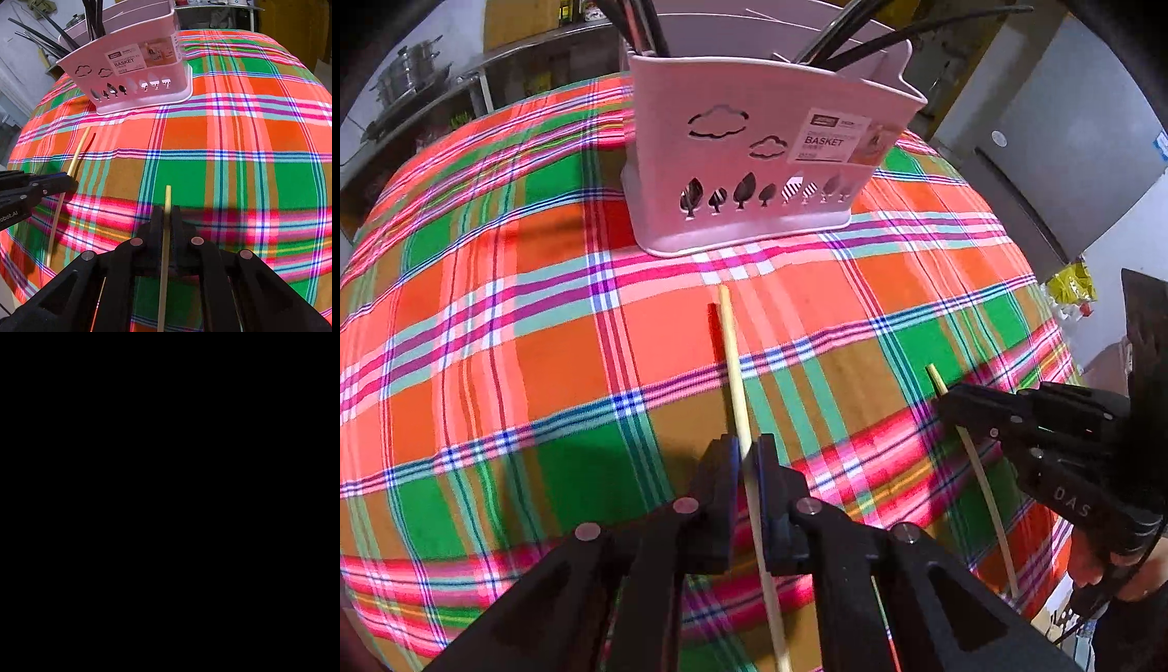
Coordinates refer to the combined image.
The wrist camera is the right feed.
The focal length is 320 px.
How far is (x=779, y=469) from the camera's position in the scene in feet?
0.319

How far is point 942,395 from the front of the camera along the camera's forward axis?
16.2cm

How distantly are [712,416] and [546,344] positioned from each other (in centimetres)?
8.6

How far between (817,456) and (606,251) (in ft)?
0.498

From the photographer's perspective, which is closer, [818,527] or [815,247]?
[818,527]

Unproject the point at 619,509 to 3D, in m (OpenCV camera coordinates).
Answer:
(-0.055, 0.062, 0.114)

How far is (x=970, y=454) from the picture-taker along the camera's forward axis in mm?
154

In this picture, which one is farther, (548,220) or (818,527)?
(548,220)

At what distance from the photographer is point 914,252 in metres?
0.203

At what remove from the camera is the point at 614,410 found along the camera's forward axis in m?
0.128

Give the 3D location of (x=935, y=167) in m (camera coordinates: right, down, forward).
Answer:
(0.214, -0.224, 0.269)

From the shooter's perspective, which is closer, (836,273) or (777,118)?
(777,118)

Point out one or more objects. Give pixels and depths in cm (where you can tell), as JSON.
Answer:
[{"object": "tabletop", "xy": [511, 310], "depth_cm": 12.9}, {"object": "grey fridge", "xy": [1065, 154]}, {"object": "basket", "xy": [754, 154], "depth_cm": 12.2}]

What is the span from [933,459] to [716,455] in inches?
4.80

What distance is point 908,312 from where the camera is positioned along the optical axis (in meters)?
0.181

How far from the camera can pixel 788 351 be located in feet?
0.506

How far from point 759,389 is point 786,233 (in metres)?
0.100

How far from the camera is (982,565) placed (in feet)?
0.426
